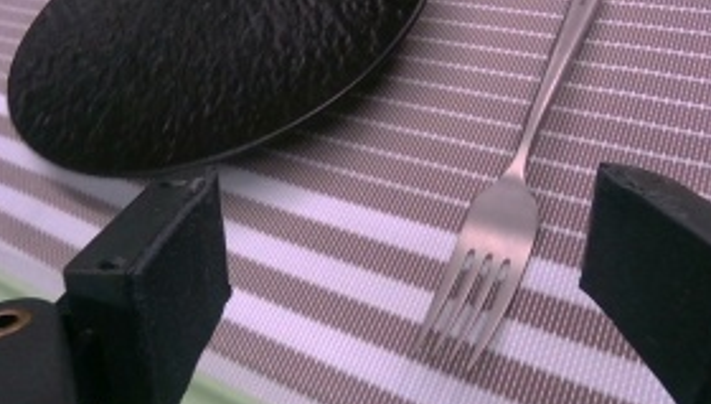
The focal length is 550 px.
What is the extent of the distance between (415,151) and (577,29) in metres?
0.082

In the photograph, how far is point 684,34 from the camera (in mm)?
210

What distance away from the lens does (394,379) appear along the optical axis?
0.530 feet

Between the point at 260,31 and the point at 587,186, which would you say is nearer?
the point at 587,186

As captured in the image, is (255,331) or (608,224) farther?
(255,331)

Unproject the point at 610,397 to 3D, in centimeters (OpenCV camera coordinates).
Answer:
(6.8, 5.2, 14.4)

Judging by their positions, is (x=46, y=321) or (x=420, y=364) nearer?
(x=46, y=321)

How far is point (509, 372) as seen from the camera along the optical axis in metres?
0.155

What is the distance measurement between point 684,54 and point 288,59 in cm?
15.8

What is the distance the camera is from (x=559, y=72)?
200 millimetres

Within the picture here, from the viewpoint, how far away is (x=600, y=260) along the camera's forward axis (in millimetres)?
99

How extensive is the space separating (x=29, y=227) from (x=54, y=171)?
0.099ft

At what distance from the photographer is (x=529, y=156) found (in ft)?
0.603

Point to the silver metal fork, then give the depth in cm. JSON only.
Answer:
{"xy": [509, 196], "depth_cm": 18.3}

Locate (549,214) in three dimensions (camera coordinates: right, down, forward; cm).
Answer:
(6.4, 0.4, 18.0)

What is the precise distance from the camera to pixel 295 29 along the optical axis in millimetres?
256

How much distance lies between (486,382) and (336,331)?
4.9cm

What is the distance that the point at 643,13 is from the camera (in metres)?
0.222
